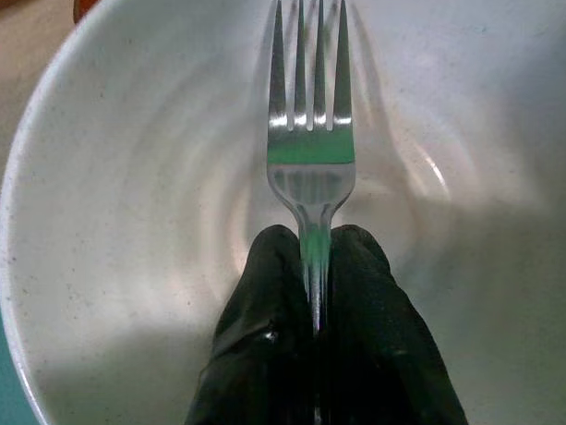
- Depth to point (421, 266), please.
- Roughly 12.0 centimetres
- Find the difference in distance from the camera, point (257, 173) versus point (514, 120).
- Roughly 2.2 centimetres
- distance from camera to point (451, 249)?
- Roughly 11.8 centimetres
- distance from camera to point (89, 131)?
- Roughly 9.0 centimetres
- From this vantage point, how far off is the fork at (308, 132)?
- Roughly 10.7 centimetres
